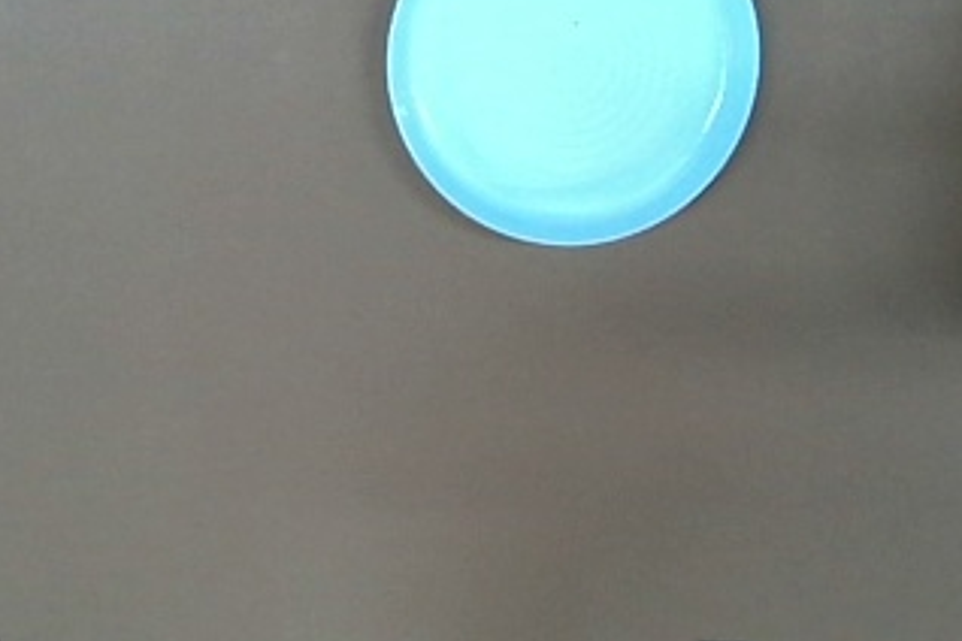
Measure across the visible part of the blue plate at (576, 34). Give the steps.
Real span ≈ 18.5 cm
Opposite edges: (388, 57), (757, 57)
Span in pixels = 757 - 388 = 369 px
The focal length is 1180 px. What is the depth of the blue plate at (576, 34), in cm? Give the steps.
Depth = focal length · real span / span in pixels = 1180 · 18.5 / 369 = 59.2 cm
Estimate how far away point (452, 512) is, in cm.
66.5
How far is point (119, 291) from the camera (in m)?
0.643
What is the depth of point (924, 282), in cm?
62.3
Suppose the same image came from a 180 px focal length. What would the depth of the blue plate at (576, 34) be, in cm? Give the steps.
Depth = focal length · real span / span in pixels = 180 · 18.5 / 369 = 9.0 cm
